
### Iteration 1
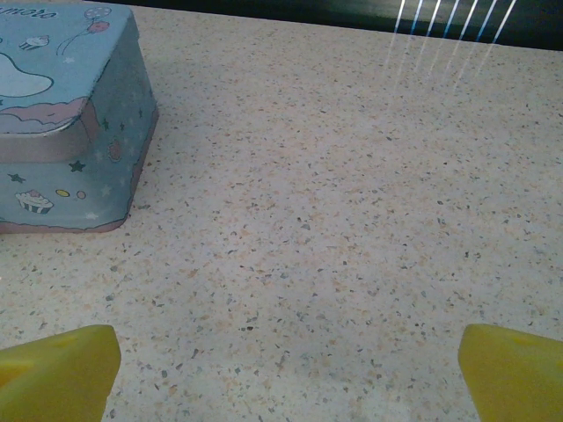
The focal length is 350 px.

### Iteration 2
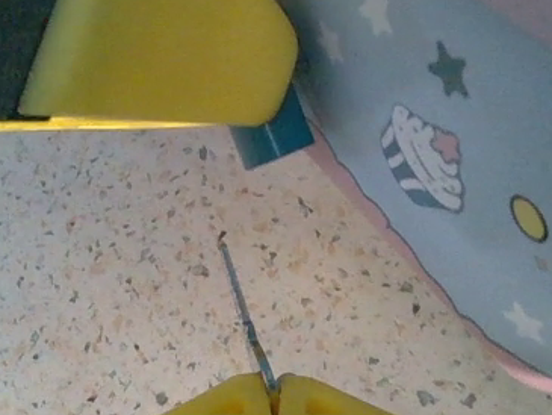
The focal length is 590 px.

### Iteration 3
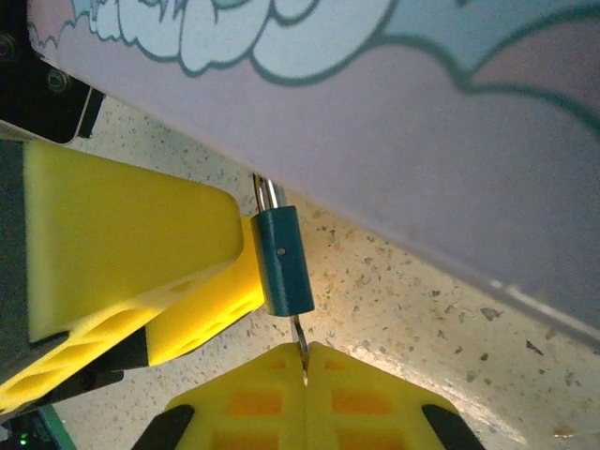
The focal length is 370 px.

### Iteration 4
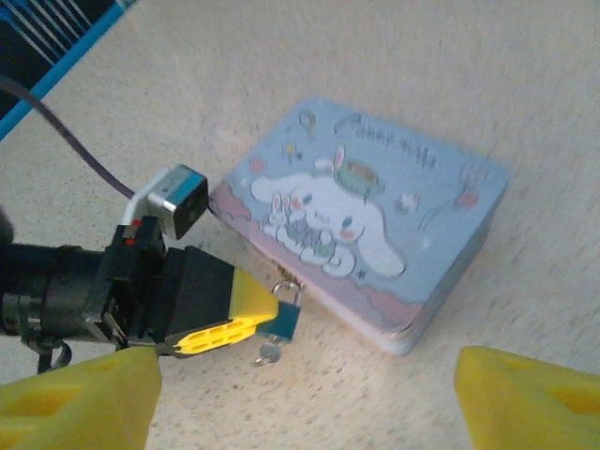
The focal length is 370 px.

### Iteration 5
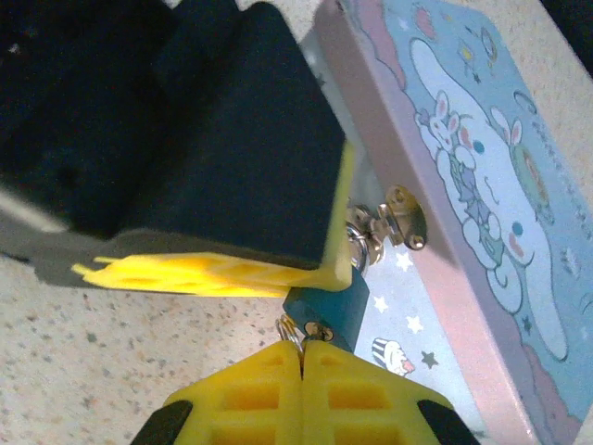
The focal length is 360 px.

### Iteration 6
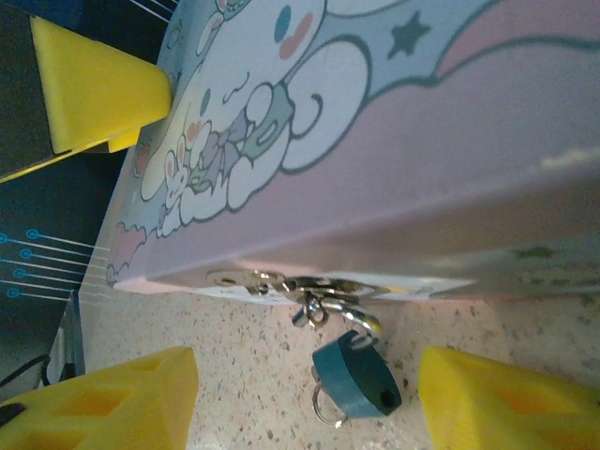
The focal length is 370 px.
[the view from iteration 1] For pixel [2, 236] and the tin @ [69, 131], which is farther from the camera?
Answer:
Pixel [2, 236].
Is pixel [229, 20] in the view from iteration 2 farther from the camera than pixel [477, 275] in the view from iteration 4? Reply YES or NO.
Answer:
NO.
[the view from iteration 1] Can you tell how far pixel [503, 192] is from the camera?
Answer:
233 mm.
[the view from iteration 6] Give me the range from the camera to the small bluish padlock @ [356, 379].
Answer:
102 mm.
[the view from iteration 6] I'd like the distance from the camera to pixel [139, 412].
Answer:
65 mm.
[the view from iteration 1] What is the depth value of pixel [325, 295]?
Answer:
182 mm.
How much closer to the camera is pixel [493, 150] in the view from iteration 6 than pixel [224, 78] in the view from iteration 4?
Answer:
452 mm.
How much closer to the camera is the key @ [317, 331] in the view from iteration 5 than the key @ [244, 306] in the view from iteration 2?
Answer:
66 mm.
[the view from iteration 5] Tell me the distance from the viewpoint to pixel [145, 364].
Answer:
153 mm.
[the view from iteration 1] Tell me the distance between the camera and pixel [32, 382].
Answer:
65 mm.
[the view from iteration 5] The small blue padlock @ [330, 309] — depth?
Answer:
97 mm.
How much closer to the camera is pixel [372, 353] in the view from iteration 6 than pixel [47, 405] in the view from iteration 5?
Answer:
26 mm.
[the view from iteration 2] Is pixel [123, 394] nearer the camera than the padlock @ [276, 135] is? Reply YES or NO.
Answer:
NO.
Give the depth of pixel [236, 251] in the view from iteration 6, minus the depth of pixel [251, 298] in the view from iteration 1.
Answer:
-116 mm.
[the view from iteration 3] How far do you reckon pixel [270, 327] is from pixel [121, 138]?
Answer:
172 mm.
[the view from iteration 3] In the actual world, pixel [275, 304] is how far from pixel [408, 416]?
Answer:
35 mm.
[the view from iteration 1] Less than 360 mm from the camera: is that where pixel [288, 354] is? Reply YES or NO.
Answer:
YES.
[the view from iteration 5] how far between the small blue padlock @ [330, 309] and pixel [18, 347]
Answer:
125 mm.
